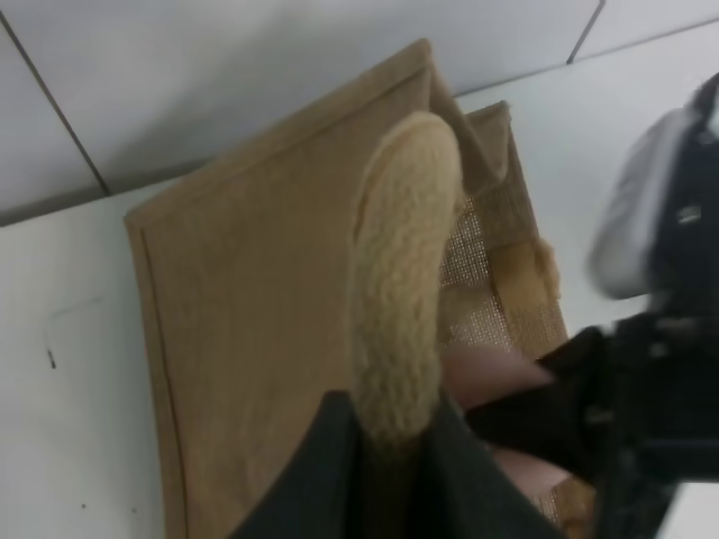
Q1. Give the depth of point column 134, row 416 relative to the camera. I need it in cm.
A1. 48.6

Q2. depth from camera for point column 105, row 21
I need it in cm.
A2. 36.8

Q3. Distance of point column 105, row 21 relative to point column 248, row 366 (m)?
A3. 0.207

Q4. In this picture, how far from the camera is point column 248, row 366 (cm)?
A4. 41.1

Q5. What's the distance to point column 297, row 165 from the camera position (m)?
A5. 0.380

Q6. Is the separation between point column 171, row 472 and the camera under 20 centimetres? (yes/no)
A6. No.

